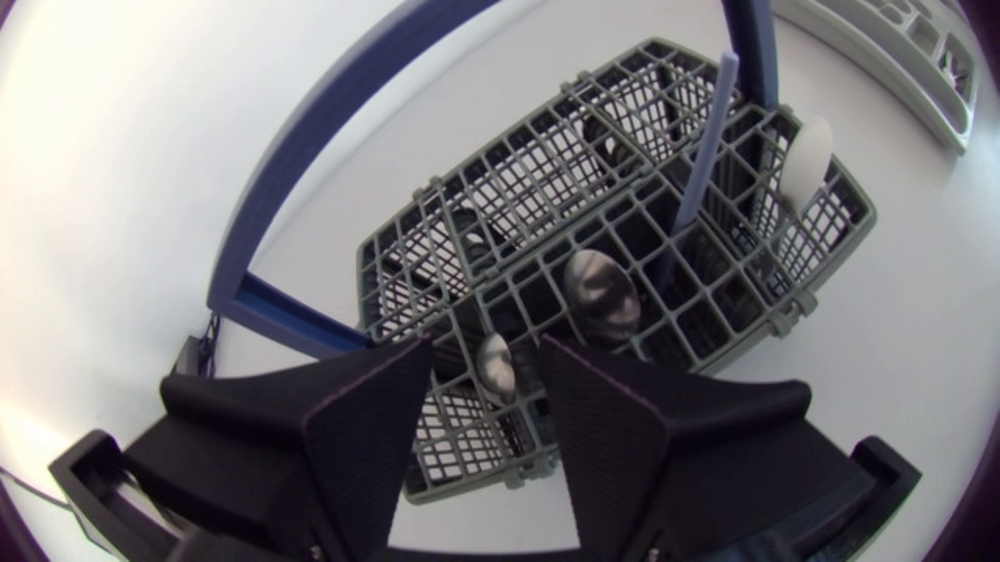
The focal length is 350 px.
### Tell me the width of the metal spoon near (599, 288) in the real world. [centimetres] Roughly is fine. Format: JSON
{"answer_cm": 2}

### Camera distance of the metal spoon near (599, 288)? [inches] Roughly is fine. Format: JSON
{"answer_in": 4}

